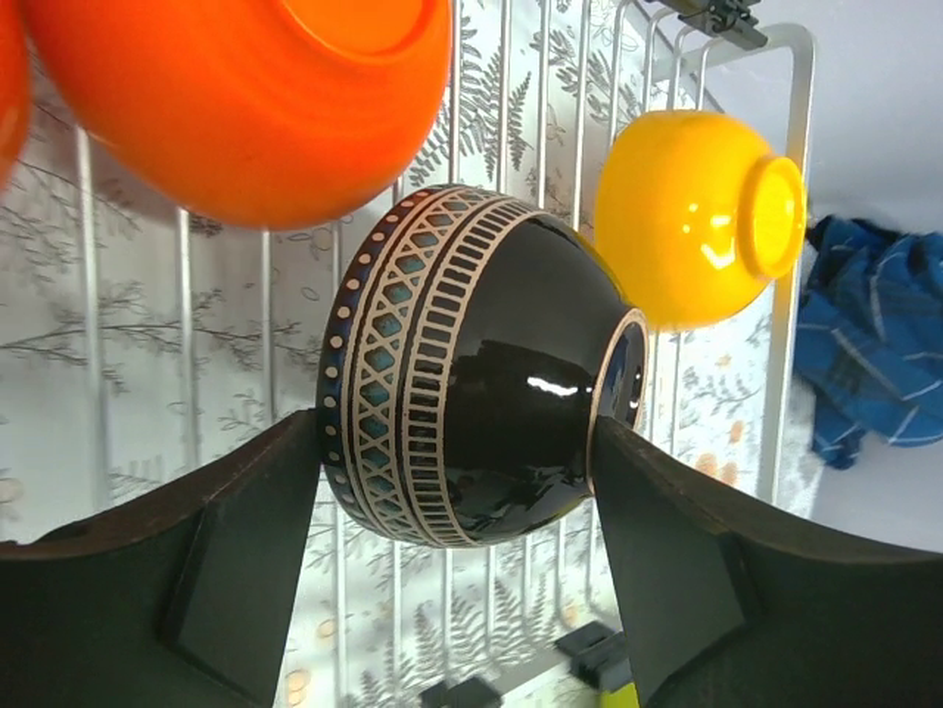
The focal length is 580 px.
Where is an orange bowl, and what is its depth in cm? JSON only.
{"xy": [273, 114], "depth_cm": 12.7}
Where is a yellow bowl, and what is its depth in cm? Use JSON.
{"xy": [699, 205], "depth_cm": 23.8}
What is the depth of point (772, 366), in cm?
29.7
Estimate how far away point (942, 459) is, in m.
0.569
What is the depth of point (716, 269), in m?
0.244
